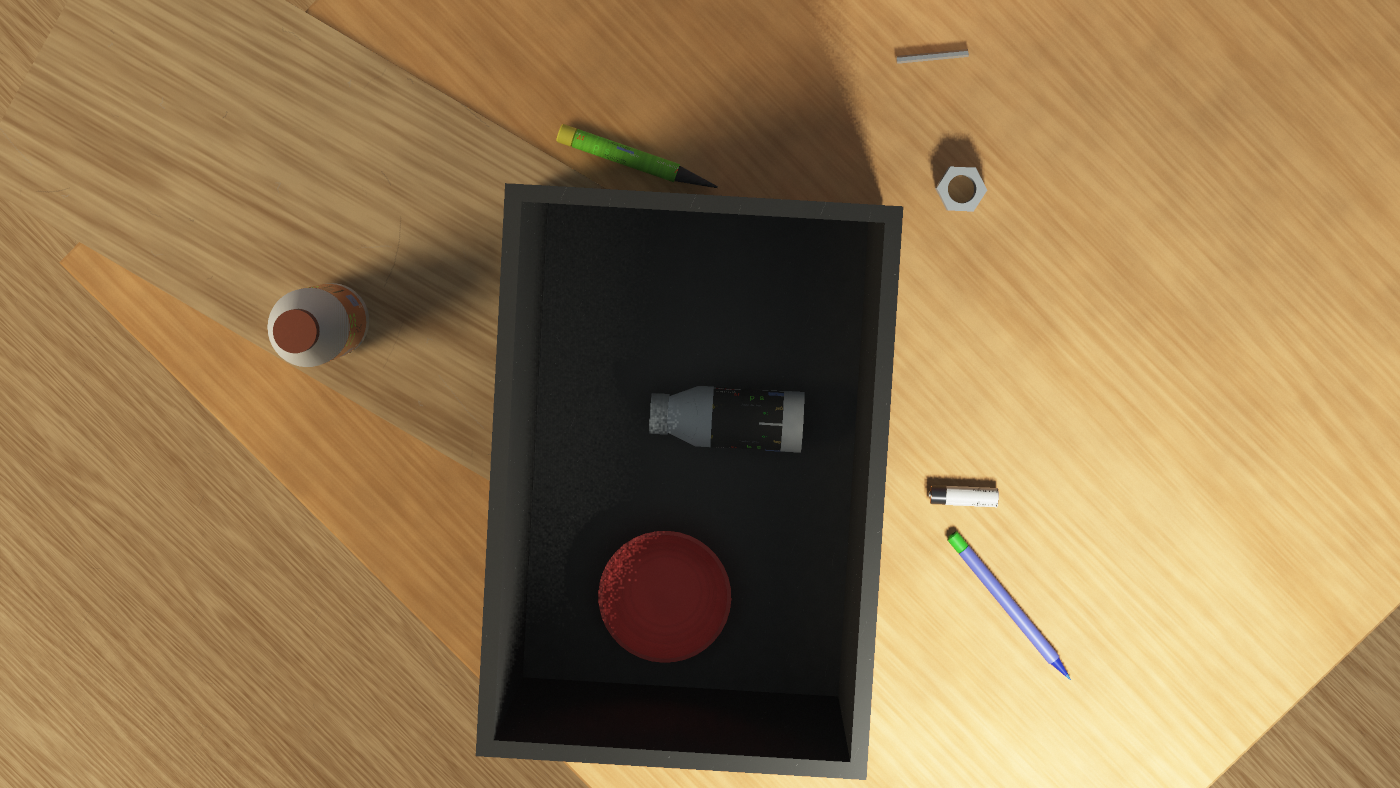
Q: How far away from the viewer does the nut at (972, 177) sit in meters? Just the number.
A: 1.81
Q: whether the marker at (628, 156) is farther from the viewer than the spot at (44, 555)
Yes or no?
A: No
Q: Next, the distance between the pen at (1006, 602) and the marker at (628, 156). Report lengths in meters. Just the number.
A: 0.43
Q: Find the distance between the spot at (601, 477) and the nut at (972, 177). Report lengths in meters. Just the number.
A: 0.35
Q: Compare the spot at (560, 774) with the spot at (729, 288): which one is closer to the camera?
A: spot at (729, 288)
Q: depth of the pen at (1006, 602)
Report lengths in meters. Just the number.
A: 1.85
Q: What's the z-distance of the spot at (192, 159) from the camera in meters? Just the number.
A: 1.84
